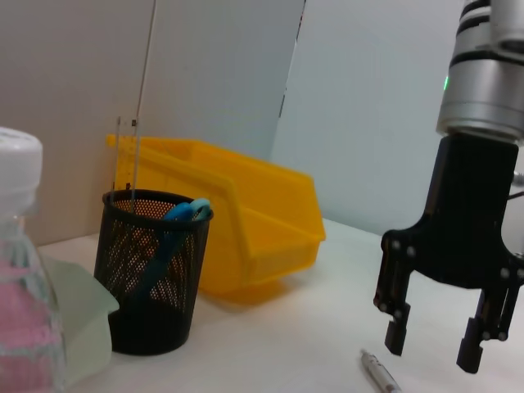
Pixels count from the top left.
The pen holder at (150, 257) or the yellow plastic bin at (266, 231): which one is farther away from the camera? the yellow plastic bin
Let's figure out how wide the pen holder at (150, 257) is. 7.6 centimetres
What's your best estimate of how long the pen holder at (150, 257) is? 12.9 centimetres
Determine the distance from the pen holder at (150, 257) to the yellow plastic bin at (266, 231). 24.5 centimetres
